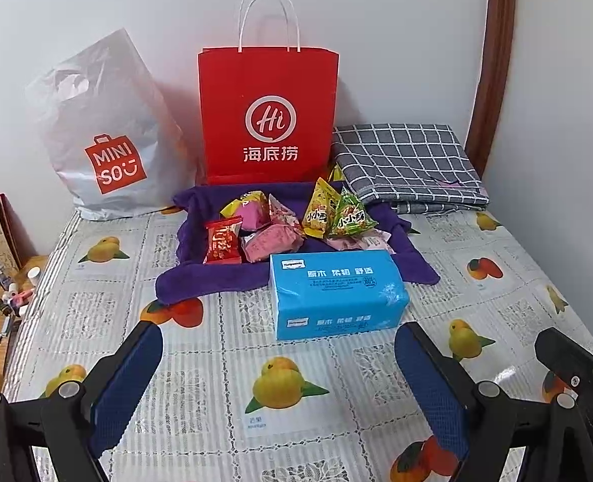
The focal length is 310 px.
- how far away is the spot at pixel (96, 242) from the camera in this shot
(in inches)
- 17.4 inches.
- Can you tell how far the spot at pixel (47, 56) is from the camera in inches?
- 15.3 inches.
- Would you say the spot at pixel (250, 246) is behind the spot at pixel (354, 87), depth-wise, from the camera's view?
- Nope.
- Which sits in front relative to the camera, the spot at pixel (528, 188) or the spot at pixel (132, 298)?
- The spot at pixel (132, 298).
